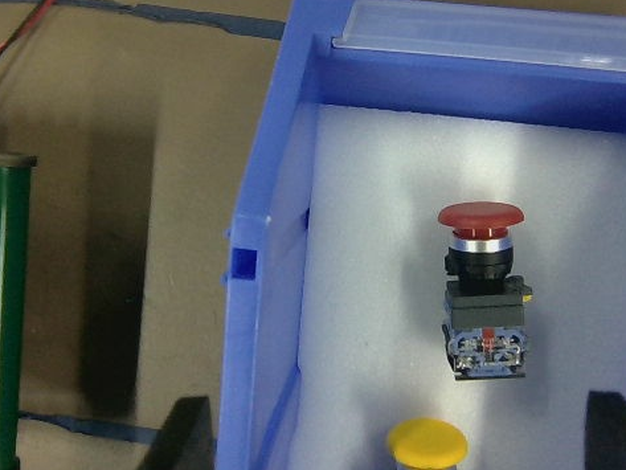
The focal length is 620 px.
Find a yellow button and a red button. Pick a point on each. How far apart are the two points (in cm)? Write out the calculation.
Yellow button: at (426, 445), depth ≈ 29.2 cm
Red button: at (479, 219), depth ≈ 27.3 cm
Gap in the image plane ≈ 11.0 cm
Depth gap = 29.2 - 27.3 = 1.9 cm
Straight-line distance = √(gap in the image plane² + depth gap²) = √(11.0² + 1.9²) = 11.2 cm
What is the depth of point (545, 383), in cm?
31.0
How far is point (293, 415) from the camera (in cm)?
30.1
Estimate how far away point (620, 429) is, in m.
0.126
